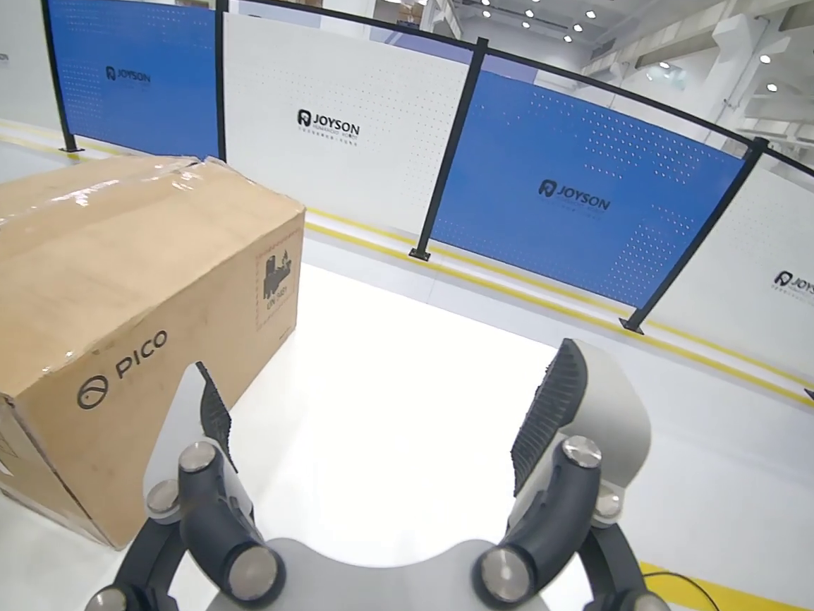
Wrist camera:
Of the cardboard box at column 97, row 279 and the blue board at column 587, row 195, which lies nearer to the camera?
the cardboard box
Estimate the blue board at column 587, row 195's real width, not how big it looks in the image.
About 968 mm, judging by the image.
What's the real length of the blue board at column 587, row 195, longest dimension?
About 1417 mm.
What is the distance between the cardboard box at column 97, row 279 and the blue board at column 587, row 195, measured point to point?
2231 mm or so.
